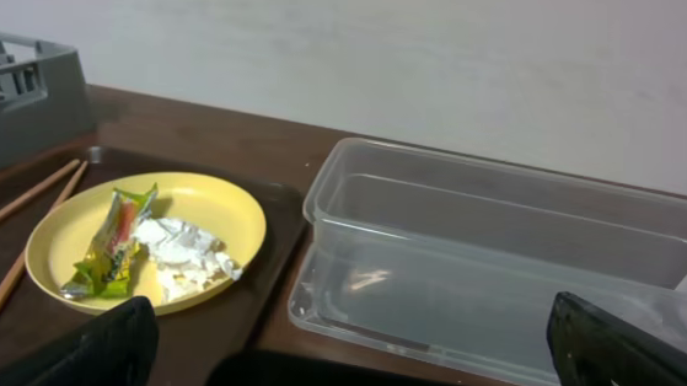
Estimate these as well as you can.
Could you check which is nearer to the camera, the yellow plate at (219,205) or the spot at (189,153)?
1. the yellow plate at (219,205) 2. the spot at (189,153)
1. the yellow plate at (219,205)
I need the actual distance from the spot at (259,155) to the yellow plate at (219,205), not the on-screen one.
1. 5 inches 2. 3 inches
1. 5 inches
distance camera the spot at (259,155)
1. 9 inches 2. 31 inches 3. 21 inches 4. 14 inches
3. 21 inches
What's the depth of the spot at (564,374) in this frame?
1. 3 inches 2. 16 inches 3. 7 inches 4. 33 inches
1. 3 inches
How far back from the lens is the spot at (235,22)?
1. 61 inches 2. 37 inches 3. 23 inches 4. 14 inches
3. 23 inches
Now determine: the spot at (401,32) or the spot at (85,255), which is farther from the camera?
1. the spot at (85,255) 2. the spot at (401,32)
2. the spot at (401,32)
